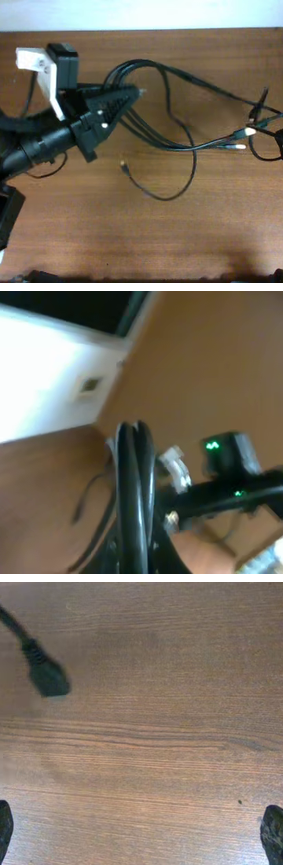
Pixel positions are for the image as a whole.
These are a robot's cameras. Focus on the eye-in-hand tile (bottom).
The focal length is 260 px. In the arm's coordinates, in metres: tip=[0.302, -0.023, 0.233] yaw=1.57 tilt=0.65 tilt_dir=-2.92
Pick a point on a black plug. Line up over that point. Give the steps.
Black plug: at (47, 678)
Where the gripper would land: (170, 788)
Offset right in the image ~ -0.185 m
Offset up in the image ~ 0.161 m
Image right, in the arm's axes = (cos(yaw), sin(yaw)) = (cos(1.57), sin(1.57)) = (0.001, 1.000)
Image up, in the arm's axes = (-sin(yaw), cos(yaw)) = (-1.000, 0.001)
Move = offset right * image right + offset up * image up = -0.185 * (0.001, 1.000) + 0.161 * (-1.000, 0.001) = (-0.161, -0.185) m
New position = tip + move = (0.302, -0.023) + (-0.161, -0.185) = (0.141, -0.208) m
Distance to move = sqrt((-0.161)**2 + (-0.185)**2) = 0.245 m
Lined up to begin with (within 0.02 m)? 0.245 >= 0.02, so no
